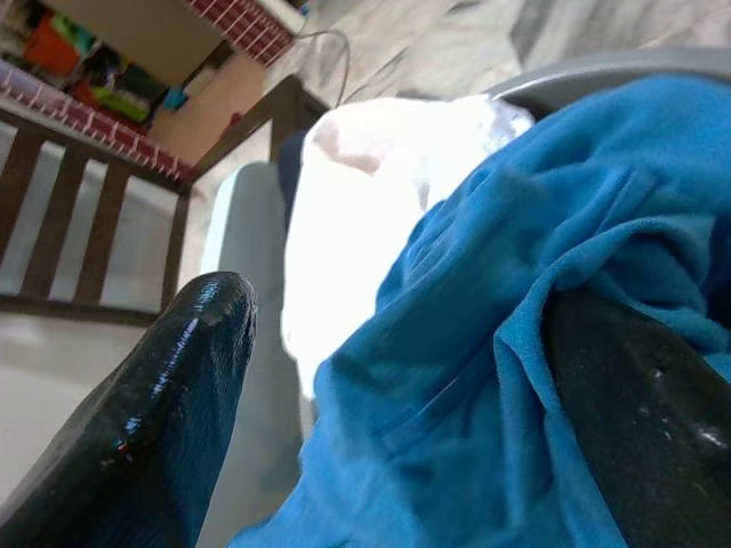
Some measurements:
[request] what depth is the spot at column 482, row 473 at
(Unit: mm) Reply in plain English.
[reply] Relative to the camera, the spot at column 482, row 473 sits at a depth of 100 mm.
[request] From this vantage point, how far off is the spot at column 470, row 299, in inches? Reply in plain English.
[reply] The camera sees the spot at column 470, row 299 at a depth of 4.0 in.
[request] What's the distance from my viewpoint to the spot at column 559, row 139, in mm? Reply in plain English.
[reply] Measured from the camera, the spot at column 559, row 139 is 130 mm away.
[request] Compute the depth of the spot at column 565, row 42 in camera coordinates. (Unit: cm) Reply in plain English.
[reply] Along the camera's viewing axis, the spot at column 565, row 42 is 97.9 cm out.
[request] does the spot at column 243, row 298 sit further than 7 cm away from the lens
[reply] Yes
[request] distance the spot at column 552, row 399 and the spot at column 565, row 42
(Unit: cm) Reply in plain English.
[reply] Measured in 3D, the distance from the spot at column 552, row 399 to the spot at column 565, row 42 is 109.6 cm.
